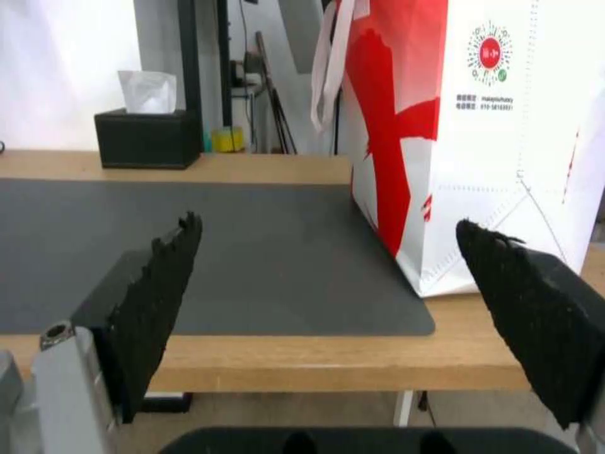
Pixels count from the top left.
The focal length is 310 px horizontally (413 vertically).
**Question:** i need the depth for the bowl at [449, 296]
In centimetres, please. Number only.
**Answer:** no bowl in view

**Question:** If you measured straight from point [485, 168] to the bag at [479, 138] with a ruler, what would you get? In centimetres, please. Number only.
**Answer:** 2.4

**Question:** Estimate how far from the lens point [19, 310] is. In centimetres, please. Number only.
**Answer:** 31.5

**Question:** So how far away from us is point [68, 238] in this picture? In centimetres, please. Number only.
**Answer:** 43.7

